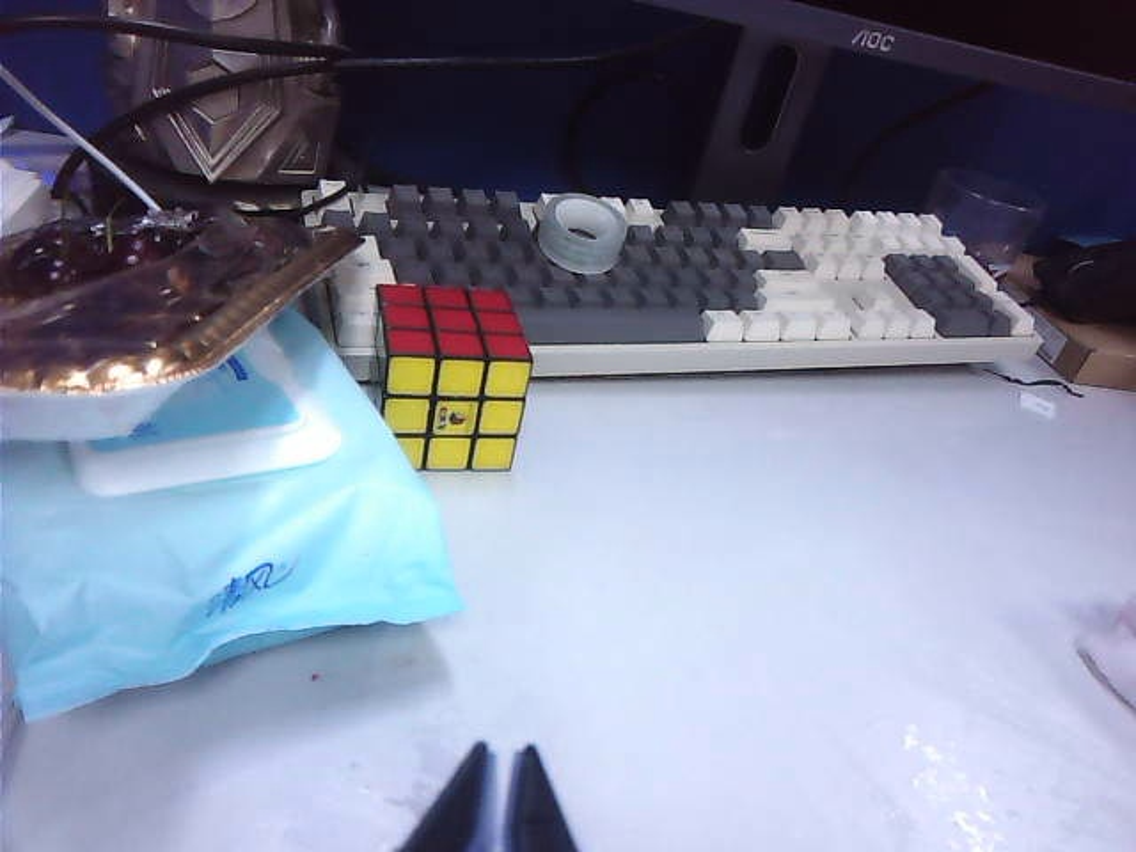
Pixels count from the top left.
A gripper closing on the colourful puzzle cube located at column 455, row 350 needs an opening of about 5.5 cm.
The estimated depth of the colourful puzzle cube located at column 455, row 350 from the camera is 30.0 cm.
The pale blue soft pack located at column 135, row 590 sits 21.3 cm from the camera.
